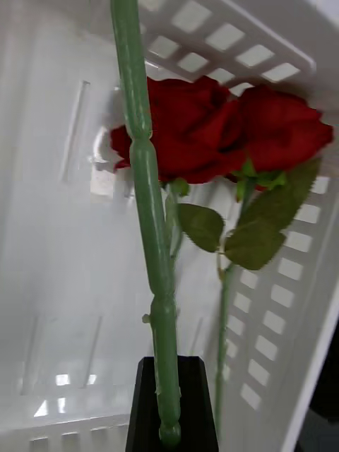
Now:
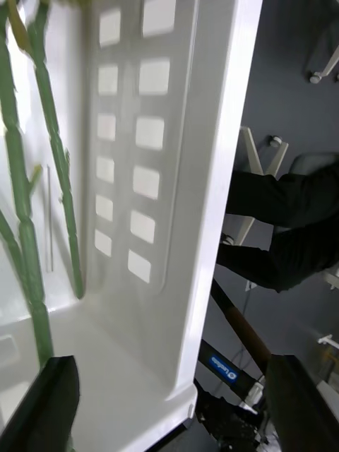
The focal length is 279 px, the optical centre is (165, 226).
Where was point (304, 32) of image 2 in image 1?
out of view
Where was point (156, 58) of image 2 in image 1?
[285, 287]
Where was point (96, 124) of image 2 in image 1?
[234, 297]
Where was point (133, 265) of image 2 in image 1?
[246, 394]
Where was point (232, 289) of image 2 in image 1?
hidden
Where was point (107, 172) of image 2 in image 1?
[237, 327]
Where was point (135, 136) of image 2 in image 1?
[263, 318]
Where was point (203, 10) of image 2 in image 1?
[317, 283]
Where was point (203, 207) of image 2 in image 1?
[305, 380]
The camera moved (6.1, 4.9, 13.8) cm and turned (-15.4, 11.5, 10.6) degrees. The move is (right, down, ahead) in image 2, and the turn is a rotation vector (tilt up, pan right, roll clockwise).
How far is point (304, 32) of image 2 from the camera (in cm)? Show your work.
In image 1: out of view, so can't triangulate
Estimated depth ≈ 148.4 cm
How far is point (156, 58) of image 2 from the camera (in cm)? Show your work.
In image 1: (285, 287)
Lens distortion: small
Without the rotation = (285, 287) rotated by (15.4, -11.5, -10.6) degrees = (224, 193)
Disparity in y = 193 - 58 = 135 px
Pixels from centre = 193 - 226 = -33 px
Depth = (focal length · move down - pixels from centre · move ahead) / disparity = (279 · 4.9 - (-33) · 13.8) / 135 = (1367.1 - (-455.4)) / 135 = 1822.5 / 135 = 13.5 cm
